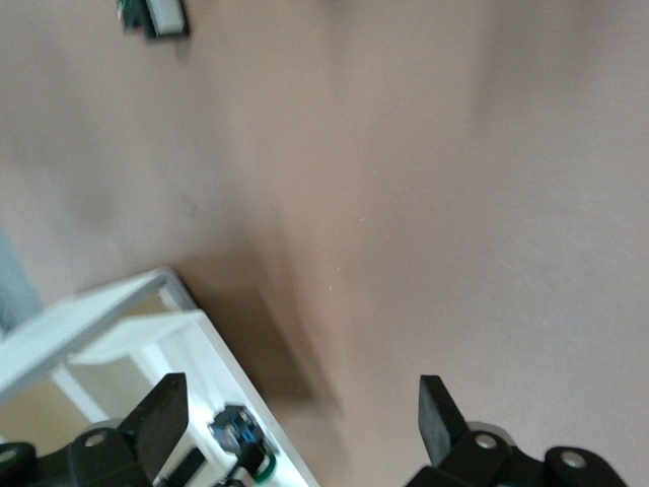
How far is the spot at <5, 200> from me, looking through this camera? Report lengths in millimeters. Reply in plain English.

The spot at <5, 200> appears at a camera distance of 631 millimeters.

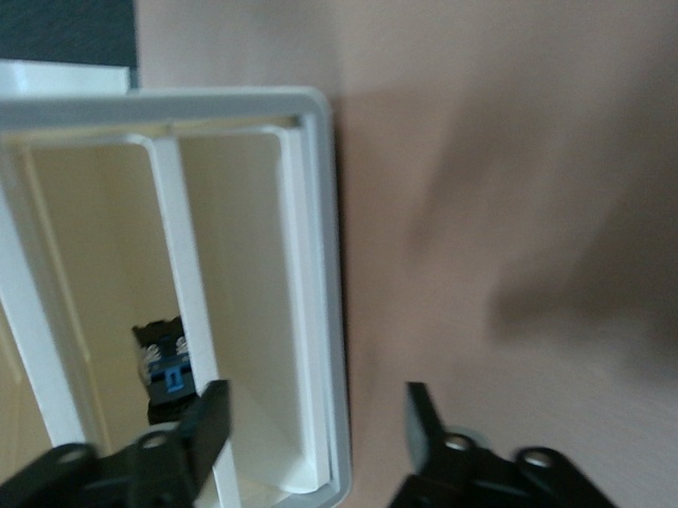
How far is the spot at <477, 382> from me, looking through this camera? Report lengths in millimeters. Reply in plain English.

The spot at <477, 382> appears at a camera distance of 182 millimeters.

